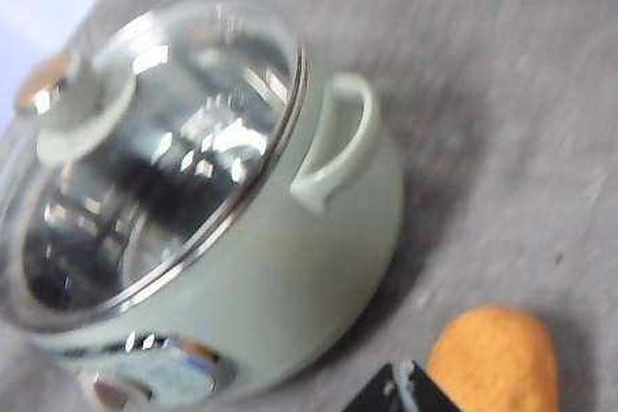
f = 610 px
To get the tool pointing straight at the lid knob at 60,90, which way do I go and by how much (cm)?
left: 16.6 and up: 4.0
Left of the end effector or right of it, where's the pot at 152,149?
left
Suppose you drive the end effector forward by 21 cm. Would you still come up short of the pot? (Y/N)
Y.
